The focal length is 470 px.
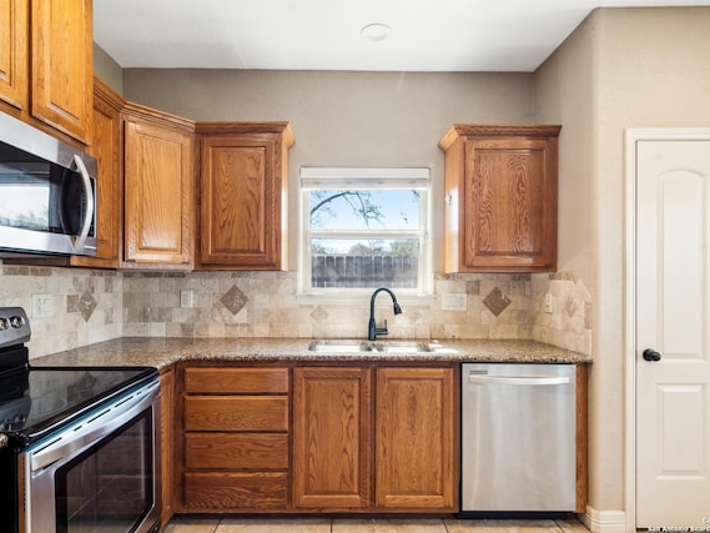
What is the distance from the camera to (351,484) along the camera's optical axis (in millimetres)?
2485

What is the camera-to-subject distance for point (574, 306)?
260cm

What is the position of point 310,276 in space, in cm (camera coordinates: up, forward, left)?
(-7, 323, 31)

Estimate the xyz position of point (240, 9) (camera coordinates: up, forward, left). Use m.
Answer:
(1.34, 2.46, 0.60)

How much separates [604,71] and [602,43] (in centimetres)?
15

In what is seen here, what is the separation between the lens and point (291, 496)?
2481mm

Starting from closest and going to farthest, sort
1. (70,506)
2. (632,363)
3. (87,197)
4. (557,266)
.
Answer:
(70,506) → (87,197) → (632,363) → (557,266)

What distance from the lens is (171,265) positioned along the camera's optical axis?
2.70m

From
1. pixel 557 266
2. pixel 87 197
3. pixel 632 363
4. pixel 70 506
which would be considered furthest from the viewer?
pixel 557 266

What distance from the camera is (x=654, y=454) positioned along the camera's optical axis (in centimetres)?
237

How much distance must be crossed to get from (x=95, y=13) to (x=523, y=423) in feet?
10.2

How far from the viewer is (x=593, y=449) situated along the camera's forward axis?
2422 mm

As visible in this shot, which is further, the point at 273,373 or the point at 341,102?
the point at 341,102

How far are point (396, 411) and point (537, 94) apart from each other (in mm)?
2271

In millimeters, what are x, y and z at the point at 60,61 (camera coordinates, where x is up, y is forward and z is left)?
(735, 1690, 1057)

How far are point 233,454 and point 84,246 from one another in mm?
1326

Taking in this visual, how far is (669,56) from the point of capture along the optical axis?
2404mm

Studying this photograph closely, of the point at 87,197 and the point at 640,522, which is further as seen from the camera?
the point at 640,522

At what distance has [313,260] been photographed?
3.26m

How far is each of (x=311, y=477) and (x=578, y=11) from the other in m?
2.83

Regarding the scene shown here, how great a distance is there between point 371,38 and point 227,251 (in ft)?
4.93

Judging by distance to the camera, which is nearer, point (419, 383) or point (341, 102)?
point (419, 383)

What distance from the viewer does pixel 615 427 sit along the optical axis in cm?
238
